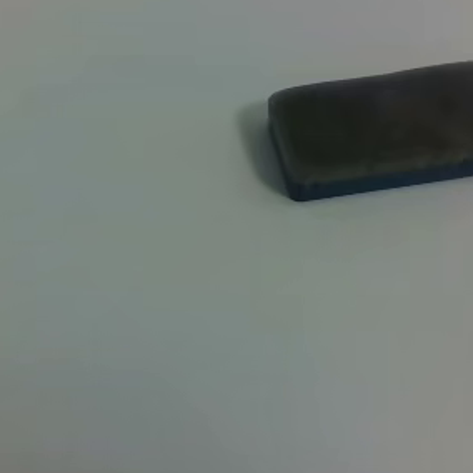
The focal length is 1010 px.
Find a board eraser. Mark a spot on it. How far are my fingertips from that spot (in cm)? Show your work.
Where the fingertips would meet: at (179, 436), depth ~ 12.0 cm
Board eraser: at (440, 122), depth ~ 48.3 cm
Forward = object depth - fingertip depth = 48.3 - 12.0 = 36.3 cm
Right of the fingertips ~ 13.5 cm
Down from the fingertips ~ -6.5 cm
Distance = sqrt(forward**2 + right**2 + down**2) = sqrt(36.3**2 + 13.5**2 + (-6.5)**2) = 39.3 cm
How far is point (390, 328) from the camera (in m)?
0.445
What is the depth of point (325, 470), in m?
0.410
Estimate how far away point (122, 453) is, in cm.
41.3
